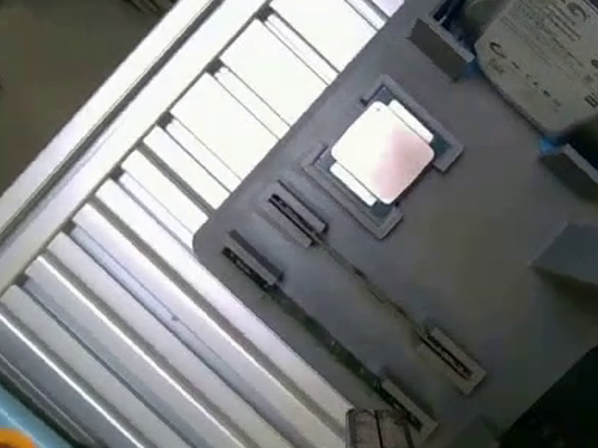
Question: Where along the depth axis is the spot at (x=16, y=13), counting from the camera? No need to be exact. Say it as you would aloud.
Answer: One thousand two hundred forty-four millimetres

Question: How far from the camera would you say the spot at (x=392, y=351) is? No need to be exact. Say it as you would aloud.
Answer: Three hundred twenty-four millimetres

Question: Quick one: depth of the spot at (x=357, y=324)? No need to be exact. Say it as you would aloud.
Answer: Three hundred twenty-five millimetres

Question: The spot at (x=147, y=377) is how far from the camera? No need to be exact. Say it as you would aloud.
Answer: Three hundred forty-five millimetres

